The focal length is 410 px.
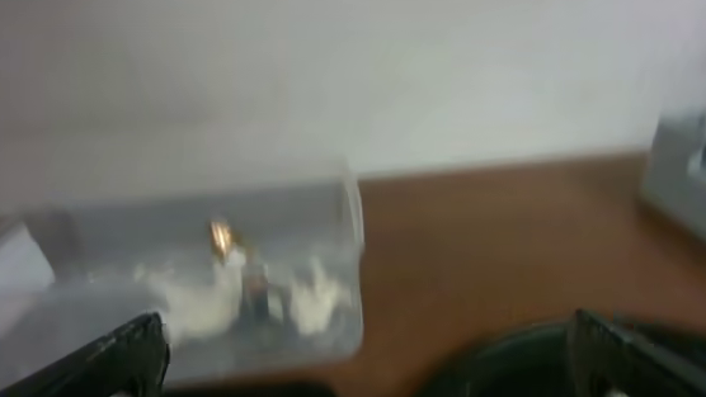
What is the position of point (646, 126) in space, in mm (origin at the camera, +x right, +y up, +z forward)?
(482, 119, 648)

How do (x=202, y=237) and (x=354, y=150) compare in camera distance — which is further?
(x=354, y=150)

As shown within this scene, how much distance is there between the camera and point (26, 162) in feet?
1.967

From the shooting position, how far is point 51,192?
623mm

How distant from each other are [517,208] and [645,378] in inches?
19.21

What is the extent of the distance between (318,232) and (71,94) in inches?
15.15

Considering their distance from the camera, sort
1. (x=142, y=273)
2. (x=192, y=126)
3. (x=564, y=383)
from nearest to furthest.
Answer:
(x=564, y=383) → (x=142, y=273) → (x=192, y=126)

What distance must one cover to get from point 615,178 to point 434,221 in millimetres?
290

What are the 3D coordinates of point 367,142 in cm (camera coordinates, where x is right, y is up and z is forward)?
(2.3, 8.5, 62.7)

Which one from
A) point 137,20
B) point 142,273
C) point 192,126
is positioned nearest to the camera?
point 142,273

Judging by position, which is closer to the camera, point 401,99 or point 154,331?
point 154,331

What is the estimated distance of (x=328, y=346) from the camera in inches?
13.88

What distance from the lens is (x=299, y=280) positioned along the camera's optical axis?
30.3 centimetres

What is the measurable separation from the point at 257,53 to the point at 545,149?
467 millimetres

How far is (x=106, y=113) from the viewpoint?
0.576 m

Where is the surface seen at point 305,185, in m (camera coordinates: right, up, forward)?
(-0.054, 0.015, 0.477)

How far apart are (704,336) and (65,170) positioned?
767mm

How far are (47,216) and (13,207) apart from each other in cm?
26.3

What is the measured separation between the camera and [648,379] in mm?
67

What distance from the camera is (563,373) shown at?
304 mm

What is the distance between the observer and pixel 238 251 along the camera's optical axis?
41.4 cm

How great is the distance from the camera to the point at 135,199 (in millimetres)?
474

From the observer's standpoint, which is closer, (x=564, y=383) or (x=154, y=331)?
(x=154, y=331)
